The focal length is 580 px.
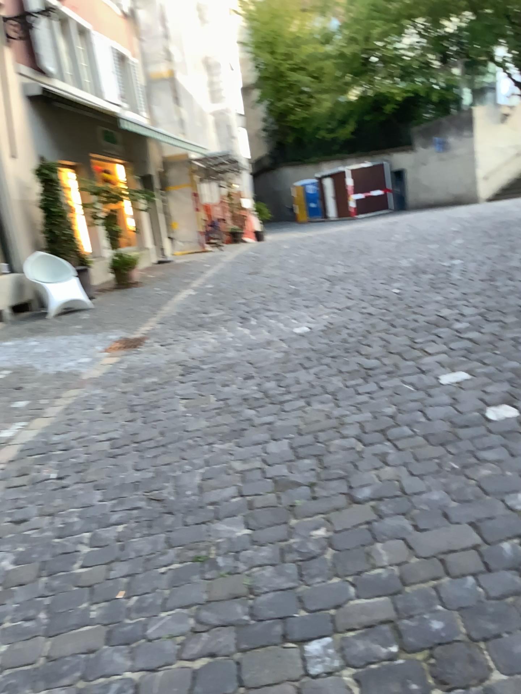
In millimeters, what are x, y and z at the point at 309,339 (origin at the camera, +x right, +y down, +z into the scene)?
(397, -4, 4562)

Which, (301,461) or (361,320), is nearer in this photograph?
(301,461)

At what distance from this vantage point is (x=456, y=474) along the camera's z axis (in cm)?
227

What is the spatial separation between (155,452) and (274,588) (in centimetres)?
137

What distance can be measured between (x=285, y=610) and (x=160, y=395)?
93.3 inches

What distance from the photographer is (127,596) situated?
199 cm

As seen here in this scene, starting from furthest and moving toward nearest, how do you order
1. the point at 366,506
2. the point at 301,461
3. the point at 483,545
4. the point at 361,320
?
the point at 361,320 > the point at 301,461 > the point at 366,506 > the point at 483,545

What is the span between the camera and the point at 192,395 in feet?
12.6

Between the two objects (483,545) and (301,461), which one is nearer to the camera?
(483,545)

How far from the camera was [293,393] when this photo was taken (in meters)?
3.49

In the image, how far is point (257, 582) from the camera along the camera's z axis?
1920mm

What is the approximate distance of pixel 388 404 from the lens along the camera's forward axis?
3055mm

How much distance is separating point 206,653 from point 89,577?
67cm

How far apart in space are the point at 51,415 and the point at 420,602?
9.99 ft

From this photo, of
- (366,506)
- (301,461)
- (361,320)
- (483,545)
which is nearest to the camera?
(483,545)

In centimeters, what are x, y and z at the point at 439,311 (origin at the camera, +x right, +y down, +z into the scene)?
(141, -22, 449)

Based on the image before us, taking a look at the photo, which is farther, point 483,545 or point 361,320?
point 361,320

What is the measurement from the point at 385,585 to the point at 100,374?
348 centimetres

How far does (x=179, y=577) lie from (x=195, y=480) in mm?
692

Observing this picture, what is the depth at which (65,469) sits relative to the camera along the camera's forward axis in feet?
10.3

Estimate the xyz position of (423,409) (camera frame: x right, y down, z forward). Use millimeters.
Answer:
(825, 352, 2898)

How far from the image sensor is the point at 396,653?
5.04ft

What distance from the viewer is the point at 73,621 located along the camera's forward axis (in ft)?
6.35
